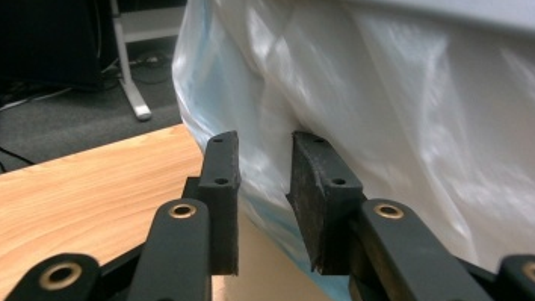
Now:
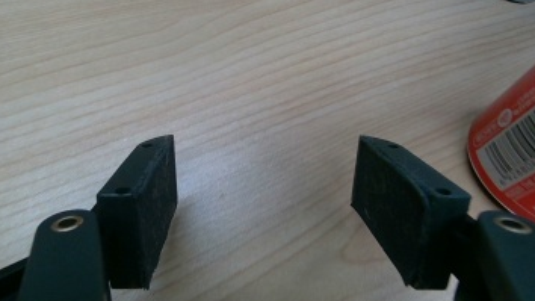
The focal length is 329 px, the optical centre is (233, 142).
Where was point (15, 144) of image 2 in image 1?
out of view
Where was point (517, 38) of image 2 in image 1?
out of view
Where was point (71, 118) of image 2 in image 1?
out of view
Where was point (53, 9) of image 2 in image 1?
out of view
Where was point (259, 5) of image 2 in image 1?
out of view
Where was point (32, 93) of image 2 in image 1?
out of view
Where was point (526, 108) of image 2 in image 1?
out of view
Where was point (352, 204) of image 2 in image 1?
on the gripper
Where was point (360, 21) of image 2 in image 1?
out of view
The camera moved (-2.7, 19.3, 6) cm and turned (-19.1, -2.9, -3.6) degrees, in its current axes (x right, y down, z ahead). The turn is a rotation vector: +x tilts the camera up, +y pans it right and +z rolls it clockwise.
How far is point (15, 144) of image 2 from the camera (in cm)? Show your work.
In image 1: out of view, so can't triangulate
Depth by eye ≈ 12.4 cm
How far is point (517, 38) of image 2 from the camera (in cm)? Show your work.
In image 1: out of view, so can't triangulate
Depth by eye ≈ 16.7 cm
